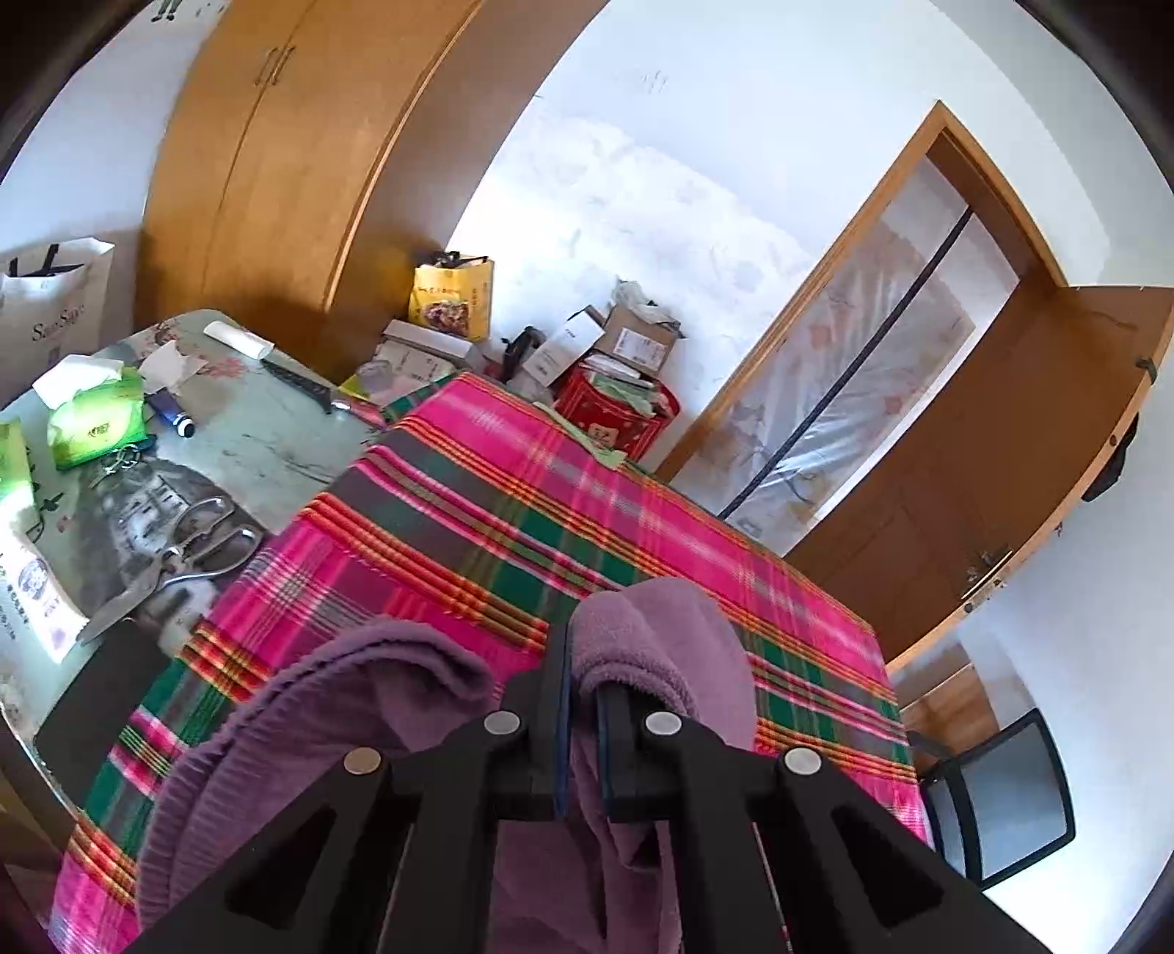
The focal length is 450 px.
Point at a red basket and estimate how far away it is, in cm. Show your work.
Location: (605, 419)
Endpoints: (566, 384), (662, 429)
Size in the image = √((662 − 566)² + (429 − 384)²) = 106 px
Actual size ≈ 28.1 cm
Depth = focal length × actual size / size in the image = 450 × 28.1 / 106 = 119.3 cm
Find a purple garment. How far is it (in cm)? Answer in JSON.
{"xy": [360, 677], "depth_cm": 17.7}
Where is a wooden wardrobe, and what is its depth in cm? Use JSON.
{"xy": [320, 240], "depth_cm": 64.6}
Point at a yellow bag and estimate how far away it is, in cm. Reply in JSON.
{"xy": [450, 289], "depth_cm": 105.8}
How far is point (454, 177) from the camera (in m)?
0.862
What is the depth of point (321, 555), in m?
0.256
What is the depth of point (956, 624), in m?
0.774
